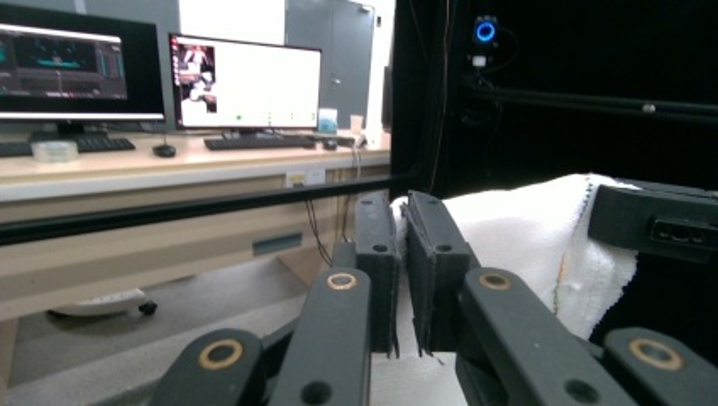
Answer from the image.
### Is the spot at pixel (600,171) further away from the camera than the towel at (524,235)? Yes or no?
Yes

